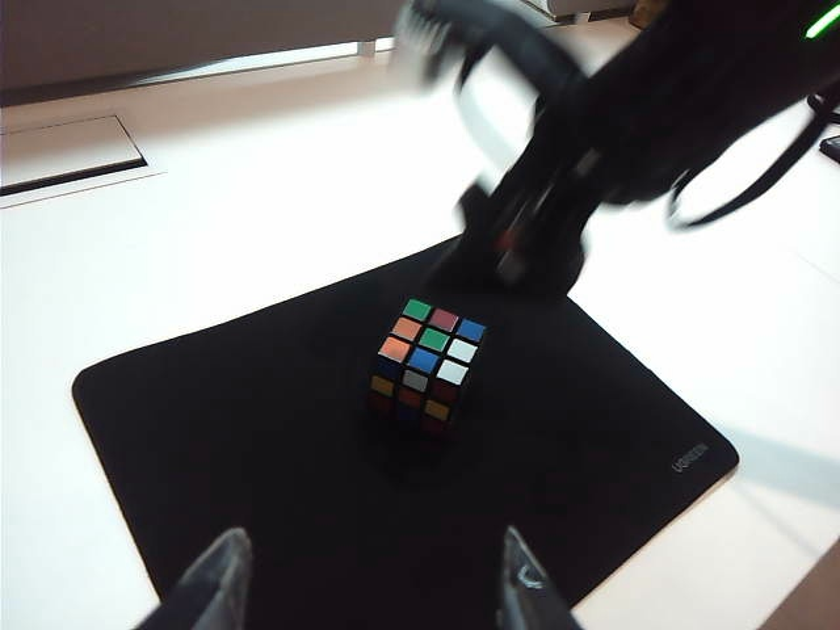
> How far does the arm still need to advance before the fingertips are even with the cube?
0.247 m.
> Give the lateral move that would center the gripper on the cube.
Right by 0.004 m.
